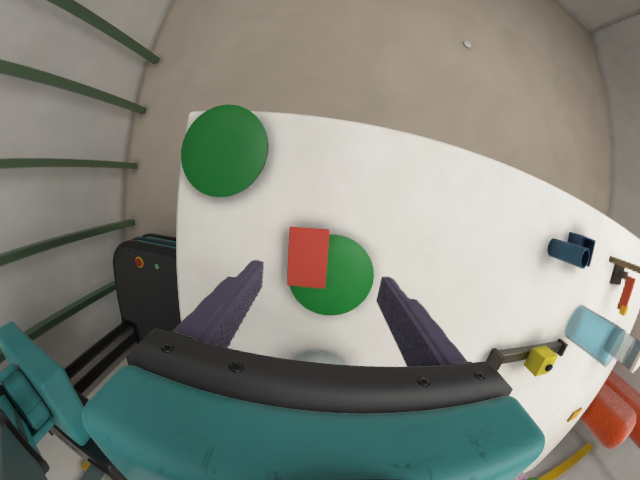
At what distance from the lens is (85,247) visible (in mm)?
778

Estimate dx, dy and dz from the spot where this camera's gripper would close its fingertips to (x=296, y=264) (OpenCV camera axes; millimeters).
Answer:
(-30, -6, 91)

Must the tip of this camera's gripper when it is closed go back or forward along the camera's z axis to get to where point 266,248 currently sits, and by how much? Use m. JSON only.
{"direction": "forward", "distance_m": 0.104}

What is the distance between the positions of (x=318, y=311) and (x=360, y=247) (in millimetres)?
101

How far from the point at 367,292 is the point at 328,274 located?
0.058 meters

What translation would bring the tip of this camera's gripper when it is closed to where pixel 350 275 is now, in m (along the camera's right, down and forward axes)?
(0.037, 0.008, 0.096)

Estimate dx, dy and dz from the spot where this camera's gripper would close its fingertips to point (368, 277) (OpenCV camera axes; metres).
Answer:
(0.060, 0.011, 0.099)

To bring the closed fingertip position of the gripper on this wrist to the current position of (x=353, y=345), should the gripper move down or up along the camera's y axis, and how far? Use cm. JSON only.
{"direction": "down", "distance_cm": 12.0}

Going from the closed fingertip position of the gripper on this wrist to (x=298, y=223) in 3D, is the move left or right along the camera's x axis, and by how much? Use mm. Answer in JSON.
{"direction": "left", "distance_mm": 28}

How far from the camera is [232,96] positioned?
931 millimetres

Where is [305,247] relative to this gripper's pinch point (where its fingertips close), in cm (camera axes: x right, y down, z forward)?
(-1.9, -2.7, 8.8)

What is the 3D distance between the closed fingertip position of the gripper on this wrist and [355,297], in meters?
0.118

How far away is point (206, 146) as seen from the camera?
265 millimetres

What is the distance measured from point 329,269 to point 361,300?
62 mm

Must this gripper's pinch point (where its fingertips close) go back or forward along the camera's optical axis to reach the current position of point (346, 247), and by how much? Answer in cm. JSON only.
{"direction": "forward", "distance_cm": 9.0}

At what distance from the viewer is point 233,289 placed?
5.42 inches

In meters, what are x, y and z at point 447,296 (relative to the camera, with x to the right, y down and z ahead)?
(0.188, 0.083, 0.322)

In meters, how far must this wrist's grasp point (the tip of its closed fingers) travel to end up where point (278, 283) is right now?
0.129

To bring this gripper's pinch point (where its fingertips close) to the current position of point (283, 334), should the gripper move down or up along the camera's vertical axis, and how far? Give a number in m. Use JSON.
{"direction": "down", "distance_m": 0.101}

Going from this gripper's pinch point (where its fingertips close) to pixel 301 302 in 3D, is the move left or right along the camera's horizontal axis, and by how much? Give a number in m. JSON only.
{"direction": "left", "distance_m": 0.026}
